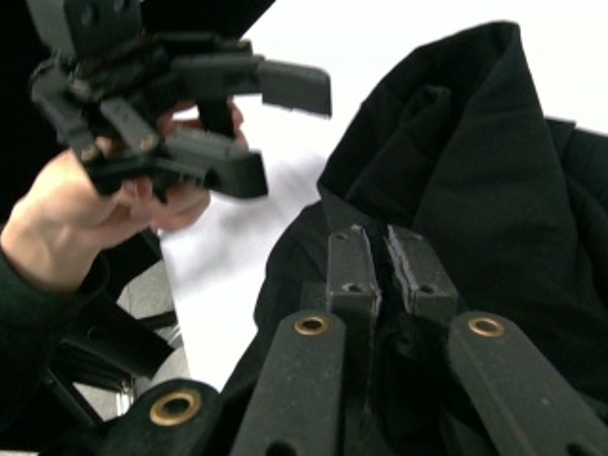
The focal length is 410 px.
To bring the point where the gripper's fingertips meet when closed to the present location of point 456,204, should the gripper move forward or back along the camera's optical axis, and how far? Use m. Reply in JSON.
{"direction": "forward", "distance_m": 0.048}

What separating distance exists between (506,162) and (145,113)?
178 millimetres

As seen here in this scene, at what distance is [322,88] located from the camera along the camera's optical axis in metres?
0.203

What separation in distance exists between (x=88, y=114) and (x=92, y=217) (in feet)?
0.249

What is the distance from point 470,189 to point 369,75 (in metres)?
0.174

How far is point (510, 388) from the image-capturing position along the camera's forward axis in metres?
0.052

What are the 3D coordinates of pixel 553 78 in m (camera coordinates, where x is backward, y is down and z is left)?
(-0.195, -0.074, -0.124)

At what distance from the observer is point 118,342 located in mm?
527

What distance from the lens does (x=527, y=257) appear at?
13.7cm

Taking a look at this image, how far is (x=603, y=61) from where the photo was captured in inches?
7.16

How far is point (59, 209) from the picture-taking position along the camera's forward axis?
0.255 meters

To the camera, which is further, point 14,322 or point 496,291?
point 14,322

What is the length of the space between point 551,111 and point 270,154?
0.683ft

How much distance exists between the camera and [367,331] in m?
0.079

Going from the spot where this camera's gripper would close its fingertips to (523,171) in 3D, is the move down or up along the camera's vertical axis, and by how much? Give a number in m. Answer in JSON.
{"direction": "up", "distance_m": 0.028}

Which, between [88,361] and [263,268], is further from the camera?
[88,361]

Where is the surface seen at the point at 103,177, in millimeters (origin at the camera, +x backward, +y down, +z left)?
(-178, -21, 83)

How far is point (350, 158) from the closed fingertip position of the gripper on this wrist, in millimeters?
96

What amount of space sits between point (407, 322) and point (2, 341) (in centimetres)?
33.4

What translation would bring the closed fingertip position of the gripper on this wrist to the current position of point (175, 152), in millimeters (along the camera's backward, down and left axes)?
(-59, -37, 68)

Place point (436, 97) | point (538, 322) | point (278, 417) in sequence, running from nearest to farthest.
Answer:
point (278, 417)
point (538, 322)
point (436, 97)

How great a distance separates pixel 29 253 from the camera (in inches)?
11.14

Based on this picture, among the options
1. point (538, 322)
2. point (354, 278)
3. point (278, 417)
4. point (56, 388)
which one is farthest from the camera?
point (56, 388)

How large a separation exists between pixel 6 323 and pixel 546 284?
1.119 feet

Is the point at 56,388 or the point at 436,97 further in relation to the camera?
the point at 56,388

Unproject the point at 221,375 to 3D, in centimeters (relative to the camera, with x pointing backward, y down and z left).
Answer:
(-24.2, 8.5, 4.7)

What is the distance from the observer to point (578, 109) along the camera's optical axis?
178 millimetres
